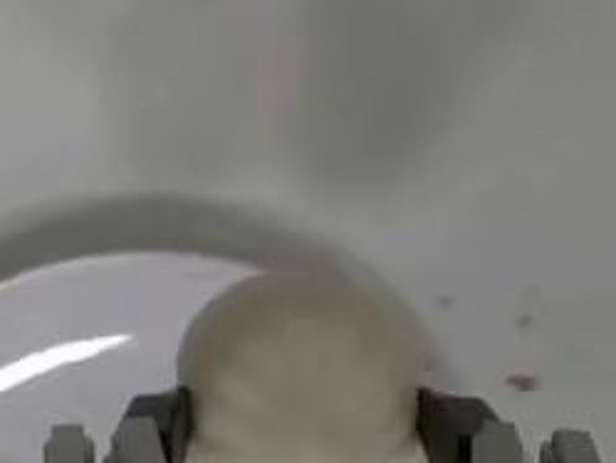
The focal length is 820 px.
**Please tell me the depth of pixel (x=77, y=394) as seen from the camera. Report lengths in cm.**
36.0 centimetres.

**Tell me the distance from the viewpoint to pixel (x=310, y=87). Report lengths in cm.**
39.4 centimetres.

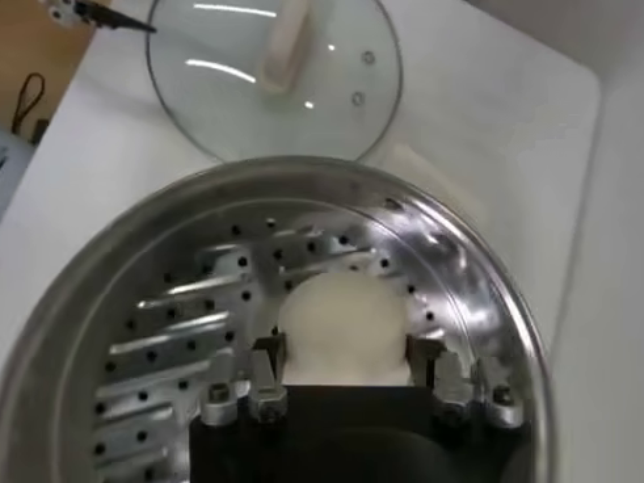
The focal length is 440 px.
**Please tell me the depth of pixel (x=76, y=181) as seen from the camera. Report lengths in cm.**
43.2 centimetres.

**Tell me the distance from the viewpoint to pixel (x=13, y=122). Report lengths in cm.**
117.0 centimetres.

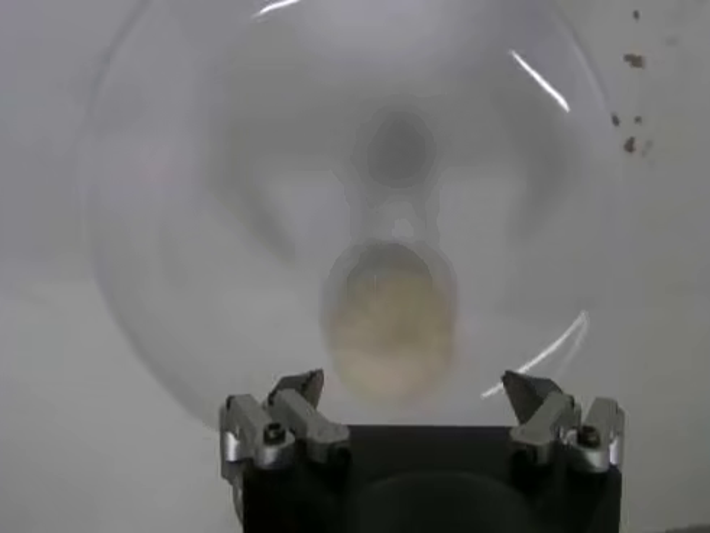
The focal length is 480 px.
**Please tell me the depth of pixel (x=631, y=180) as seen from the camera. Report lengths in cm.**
31.8 centimetres.

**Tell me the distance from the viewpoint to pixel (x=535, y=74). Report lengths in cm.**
30.1 centimetres.

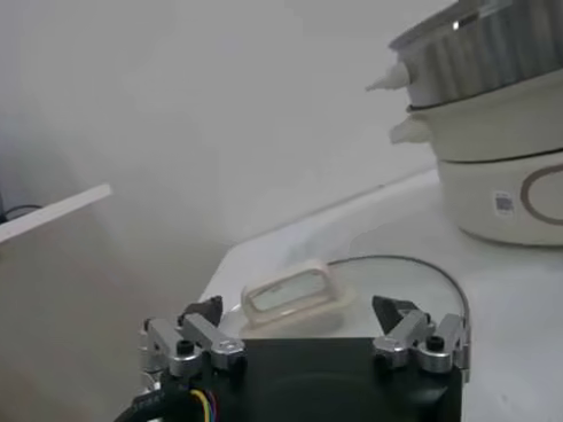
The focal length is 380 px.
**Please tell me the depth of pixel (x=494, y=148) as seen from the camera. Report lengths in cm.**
31.9 centimetres.

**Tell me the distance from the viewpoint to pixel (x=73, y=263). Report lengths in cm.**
89.8 centimetres.

